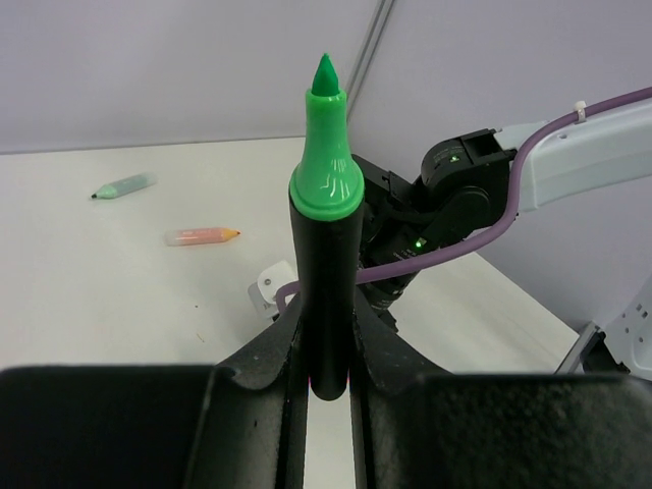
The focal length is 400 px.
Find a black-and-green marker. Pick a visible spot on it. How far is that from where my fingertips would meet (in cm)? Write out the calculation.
Where the fingertips would meet: at (327, 296), depth ≈ 14.9 cm
Black-and-green marker: at (327, 182), depth ≈ 8.1 cm
Ahead = object depth - fingertip depth = 8.1 - 14.9 = -6.8 cm
Right of the fingertips ≈ 0.1 cm
Down from the fingertips ≈ -3.1 cm
Distance = √(ahead² + right² + down²) = √((-6.8)² + 0.1² + (-3.1)²) = 7.5 cm
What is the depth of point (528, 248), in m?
0.80
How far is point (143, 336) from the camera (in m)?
0.42
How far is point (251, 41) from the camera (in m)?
0.73
